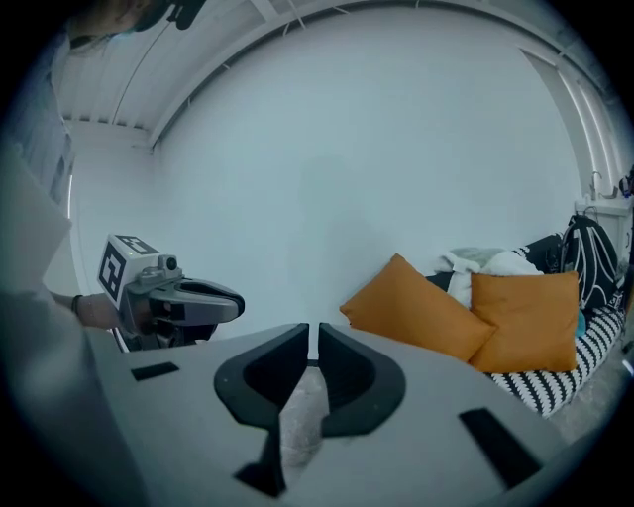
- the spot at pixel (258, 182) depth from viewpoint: 82.1 centimeters.
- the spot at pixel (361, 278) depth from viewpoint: 77.8 centimeters.
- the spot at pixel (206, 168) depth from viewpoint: 92.3 centimeters.
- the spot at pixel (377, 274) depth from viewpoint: 70.1 centimeters.
